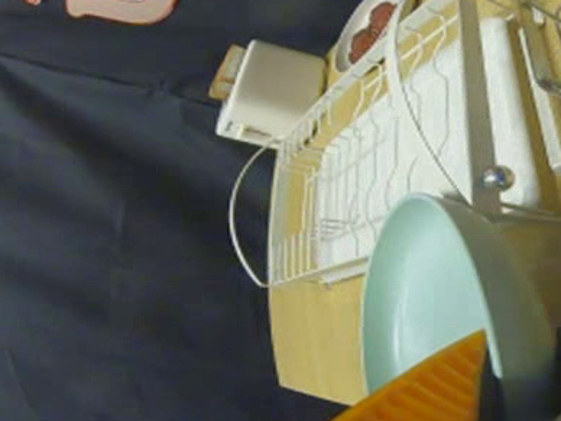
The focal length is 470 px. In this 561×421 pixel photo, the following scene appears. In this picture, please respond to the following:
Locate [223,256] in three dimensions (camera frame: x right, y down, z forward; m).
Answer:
(-0.164, 0.141, 1.303)

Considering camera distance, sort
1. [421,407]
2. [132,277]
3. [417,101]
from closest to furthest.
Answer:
[421,407] < [417,101] < [132,277]

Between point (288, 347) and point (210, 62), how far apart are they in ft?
2.305

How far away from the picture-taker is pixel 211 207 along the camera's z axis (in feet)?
4.313

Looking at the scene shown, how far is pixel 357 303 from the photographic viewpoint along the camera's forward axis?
529 millimetres

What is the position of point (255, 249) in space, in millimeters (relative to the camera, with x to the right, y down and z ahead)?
(-76, 122, 1340)

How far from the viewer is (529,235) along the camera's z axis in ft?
0.947

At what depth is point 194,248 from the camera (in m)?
1.280

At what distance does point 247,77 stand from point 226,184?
0.594 m

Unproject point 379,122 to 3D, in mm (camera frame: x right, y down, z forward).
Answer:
(113, -117, 536)

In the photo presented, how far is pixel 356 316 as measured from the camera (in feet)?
1.734

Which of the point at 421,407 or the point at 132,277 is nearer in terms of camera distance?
the point at 421,407

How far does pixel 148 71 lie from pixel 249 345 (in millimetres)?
815

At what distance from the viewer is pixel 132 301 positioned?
1.193 metres

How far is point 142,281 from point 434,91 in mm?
1004

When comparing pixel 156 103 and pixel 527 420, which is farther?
pixel 156 103

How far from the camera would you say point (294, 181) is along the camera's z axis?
0.781 metres

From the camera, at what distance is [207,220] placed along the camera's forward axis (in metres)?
1.306

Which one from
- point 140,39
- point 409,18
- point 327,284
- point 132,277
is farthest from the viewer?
point 132,277

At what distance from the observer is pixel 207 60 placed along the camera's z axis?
103.9cm

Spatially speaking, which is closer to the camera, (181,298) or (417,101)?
(417,101)

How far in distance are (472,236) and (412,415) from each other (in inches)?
2.64

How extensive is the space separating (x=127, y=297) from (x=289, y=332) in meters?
0.607
